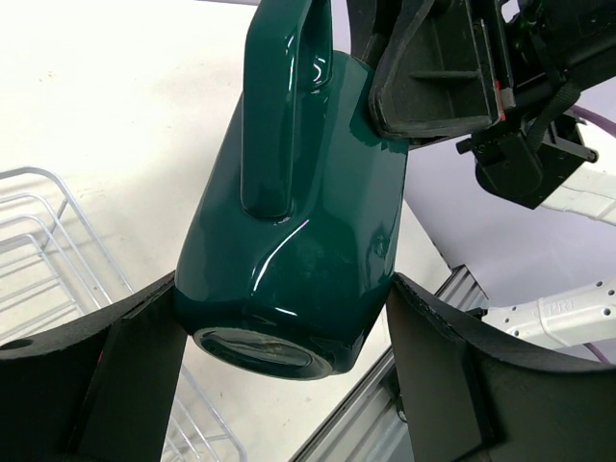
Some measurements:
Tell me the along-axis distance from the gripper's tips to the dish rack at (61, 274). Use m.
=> 0.126 m forward.
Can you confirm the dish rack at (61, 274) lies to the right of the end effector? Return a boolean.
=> False
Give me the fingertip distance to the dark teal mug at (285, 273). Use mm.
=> Distance is 44 mm.
